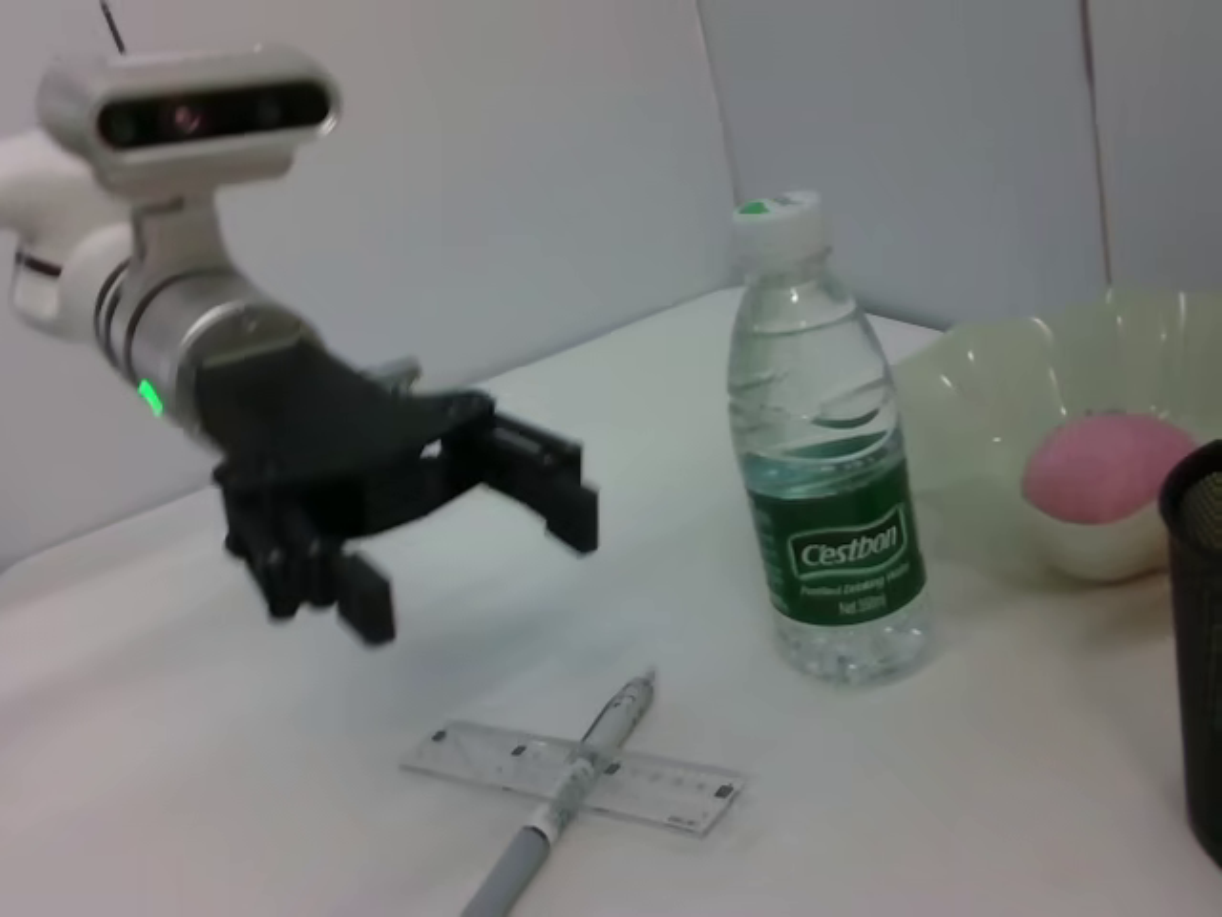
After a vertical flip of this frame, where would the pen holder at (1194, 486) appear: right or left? Right.
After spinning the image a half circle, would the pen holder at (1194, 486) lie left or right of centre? Left.
